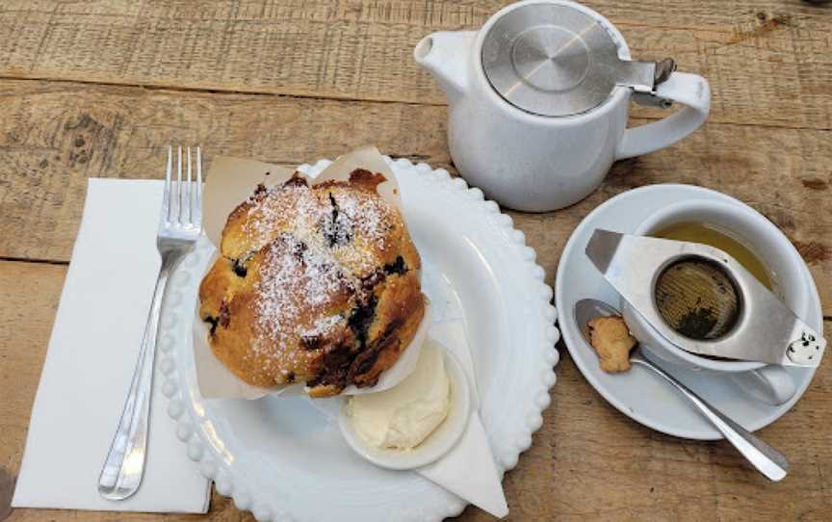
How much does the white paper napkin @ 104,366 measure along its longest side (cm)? Somewhere around 18.3 cm.
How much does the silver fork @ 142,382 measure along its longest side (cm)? Somewhere around 19.7 cm.
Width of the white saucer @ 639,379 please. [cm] About 13.7 cm across.
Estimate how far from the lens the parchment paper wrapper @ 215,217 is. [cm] The parchment paper wrapper @ 215,217 sits about 51.0 cm away.
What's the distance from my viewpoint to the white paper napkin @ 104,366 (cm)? The depth is 53.0 cm.
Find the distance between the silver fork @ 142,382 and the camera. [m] The depth is 0.517 m.
